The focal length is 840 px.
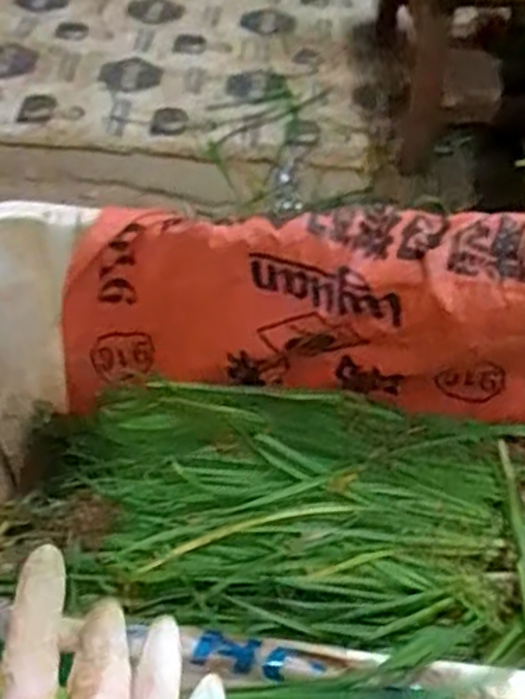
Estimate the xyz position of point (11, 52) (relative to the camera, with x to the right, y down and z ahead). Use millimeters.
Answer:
(-590, -691, 2116)

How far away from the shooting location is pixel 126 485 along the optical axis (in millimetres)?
953

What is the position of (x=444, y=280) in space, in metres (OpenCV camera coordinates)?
(0.180, -0.066, 0.840)

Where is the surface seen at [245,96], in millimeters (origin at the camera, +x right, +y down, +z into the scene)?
(-34, -528, 1872)

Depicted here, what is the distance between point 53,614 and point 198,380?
703mm

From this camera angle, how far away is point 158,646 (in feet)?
1.110

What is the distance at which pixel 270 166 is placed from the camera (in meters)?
1.687

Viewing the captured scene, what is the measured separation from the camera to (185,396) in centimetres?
102.3

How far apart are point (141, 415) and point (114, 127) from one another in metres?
0.907

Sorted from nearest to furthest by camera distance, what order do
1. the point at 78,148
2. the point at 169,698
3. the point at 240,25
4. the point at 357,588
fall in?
the point at 169,698
the point at 357,588
the point at 78,148
the point at 240,25

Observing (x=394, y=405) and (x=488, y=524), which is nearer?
(x=488, y=524)

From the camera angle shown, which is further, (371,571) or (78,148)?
(78,148)

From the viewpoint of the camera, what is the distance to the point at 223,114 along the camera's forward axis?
71.19 inches

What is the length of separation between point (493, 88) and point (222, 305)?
0.888 metres

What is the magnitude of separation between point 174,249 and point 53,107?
3.490 ft

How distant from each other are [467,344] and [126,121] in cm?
110.8

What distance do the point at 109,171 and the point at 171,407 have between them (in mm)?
837

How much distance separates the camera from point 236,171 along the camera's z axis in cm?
169.0

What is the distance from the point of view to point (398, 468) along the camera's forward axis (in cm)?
92.0

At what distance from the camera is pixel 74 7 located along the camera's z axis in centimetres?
230.2

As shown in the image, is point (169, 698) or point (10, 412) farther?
point (10, 412)

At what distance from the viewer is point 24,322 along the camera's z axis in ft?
3.229

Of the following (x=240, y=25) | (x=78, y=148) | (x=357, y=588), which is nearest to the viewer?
(x=357, y=588)
